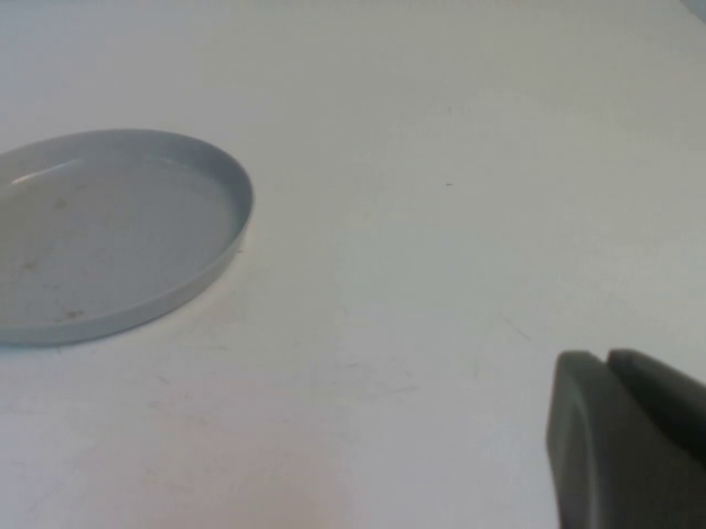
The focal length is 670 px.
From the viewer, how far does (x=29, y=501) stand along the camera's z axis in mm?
275

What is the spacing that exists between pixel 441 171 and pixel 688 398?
1.283ft

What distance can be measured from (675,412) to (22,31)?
75.3 centimetres

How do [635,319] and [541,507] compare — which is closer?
[541,507]

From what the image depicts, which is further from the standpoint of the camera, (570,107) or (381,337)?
(570,107)

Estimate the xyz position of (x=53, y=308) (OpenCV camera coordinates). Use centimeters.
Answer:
(-15.9, 1.6, 36.1)

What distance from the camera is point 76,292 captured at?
37.1 cm

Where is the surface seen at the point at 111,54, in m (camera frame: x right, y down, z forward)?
(-0.225, -0.212, 0.637)

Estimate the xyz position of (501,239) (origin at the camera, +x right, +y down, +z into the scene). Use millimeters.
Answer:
(93, -24, 414)

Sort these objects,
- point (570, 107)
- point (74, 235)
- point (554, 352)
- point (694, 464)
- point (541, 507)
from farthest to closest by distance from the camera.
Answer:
point (570, 107) > point (74, 235) > point (554, 352) > point (541, 507) > point (694, 464)

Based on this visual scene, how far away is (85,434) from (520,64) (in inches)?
19.80

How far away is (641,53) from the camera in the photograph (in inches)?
25.41

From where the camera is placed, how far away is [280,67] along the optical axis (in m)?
0.615

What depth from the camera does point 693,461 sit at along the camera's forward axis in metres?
0.081

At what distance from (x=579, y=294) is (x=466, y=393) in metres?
0.102

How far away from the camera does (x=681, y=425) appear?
91 millimetres

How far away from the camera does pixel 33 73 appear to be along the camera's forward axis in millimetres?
602

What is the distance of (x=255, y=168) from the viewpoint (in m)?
0.478

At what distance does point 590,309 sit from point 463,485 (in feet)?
0.450

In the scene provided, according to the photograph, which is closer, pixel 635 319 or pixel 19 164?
pixel 635 319

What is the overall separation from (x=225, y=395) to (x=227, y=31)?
0.485 meters

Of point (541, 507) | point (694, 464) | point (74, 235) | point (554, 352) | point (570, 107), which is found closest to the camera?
point (694, 464)

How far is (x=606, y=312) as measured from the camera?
0.364 meters
